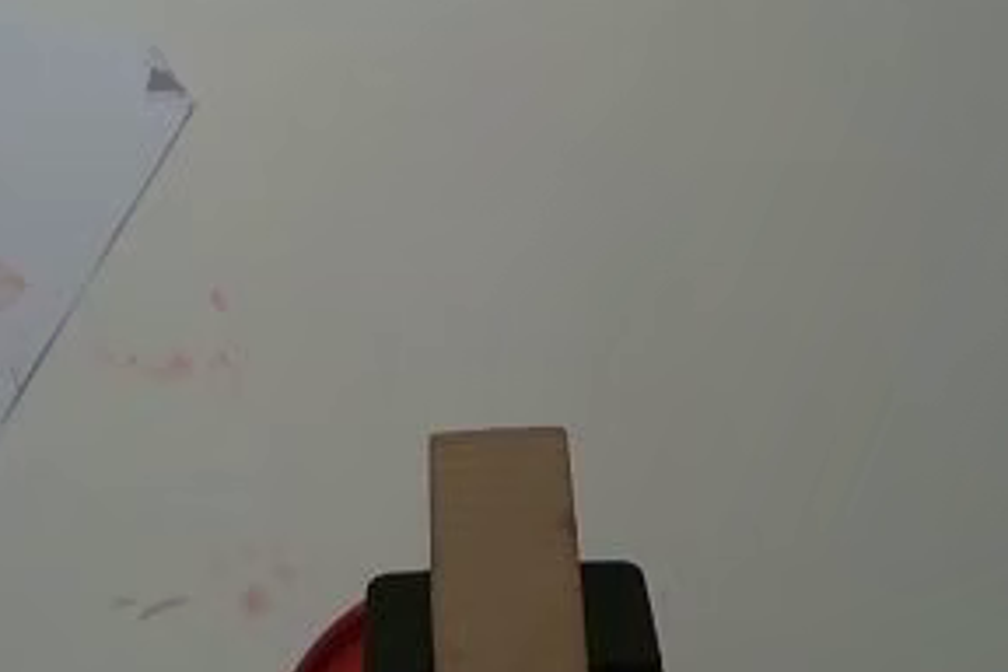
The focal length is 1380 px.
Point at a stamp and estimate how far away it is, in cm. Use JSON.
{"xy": [509, 624], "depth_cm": 15.5}
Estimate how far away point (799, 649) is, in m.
0.231
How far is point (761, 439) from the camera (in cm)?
26.0
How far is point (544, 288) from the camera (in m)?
0.283
